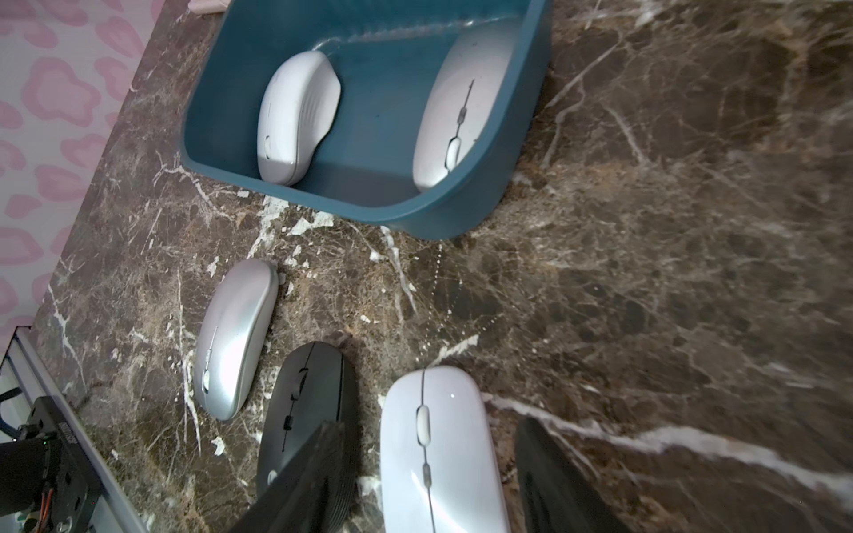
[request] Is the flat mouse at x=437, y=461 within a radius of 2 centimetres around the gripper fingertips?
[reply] Nope
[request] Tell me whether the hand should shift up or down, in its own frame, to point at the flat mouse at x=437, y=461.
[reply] Down
